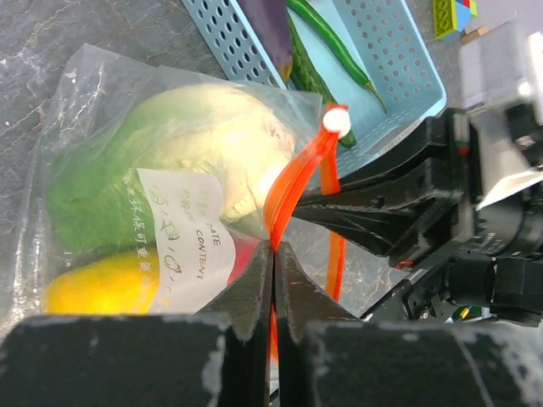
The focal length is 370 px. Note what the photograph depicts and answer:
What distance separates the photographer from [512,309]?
409 mm

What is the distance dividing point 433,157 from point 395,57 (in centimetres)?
29.2

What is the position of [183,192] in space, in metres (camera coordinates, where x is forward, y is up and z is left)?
(0.189, 0.006, 0.045)

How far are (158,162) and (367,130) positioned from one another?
1.090 feet

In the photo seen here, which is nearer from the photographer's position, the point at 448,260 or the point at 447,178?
the point at 447,178

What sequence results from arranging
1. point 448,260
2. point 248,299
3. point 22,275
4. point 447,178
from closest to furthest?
point 248,299 < point 447,178 < point 22,275 < point 448,260

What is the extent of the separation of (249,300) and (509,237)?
18.7cm

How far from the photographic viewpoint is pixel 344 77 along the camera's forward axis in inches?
18.05

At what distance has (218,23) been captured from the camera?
33.4cm

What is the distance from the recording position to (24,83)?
0.292 m

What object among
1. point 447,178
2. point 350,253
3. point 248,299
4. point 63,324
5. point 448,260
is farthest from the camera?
point 448,260

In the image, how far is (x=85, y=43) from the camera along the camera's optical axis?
0.316 metres

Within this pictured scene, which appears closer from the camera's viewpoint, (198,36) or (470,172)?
(470,172)

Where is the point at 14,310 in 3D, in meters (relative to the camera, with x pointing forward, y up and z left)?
(0.275, -0.080, 0.191)

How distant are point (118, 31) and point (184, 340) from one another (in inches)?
14.38

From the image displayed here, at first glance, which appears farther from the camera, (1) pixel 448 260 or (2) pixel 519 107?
(1) pixel 448 260

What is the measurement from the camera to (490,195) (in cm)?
17.7

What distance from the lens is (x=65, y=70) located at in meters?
0.307

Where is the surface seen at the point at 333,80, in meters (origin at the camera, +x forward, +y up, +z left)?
(0.448, 0.150, -0.076)

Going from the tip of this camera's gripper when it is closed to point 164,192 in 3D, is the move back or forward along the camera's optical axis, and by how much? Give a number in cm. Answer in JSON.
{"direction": "forward", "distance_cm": 3.8}

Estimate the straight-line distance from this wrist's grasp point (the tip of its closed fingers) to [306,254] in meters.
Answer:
0.263

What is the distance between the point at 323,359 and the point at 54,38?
14.24 inches

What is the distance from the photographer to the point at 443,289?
49.9 cm

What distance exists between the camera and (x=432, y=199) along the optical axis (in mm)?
194

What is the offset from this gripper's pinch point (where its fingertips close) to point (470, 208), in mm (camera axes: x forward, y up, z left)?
(36, 17, -101)

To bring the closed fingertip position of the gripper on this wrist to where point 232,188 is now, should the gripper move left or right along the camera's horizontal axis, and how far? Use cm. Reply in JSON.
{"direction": "left", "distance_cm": 2.2}

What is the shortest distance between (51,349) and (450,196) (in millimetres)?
189
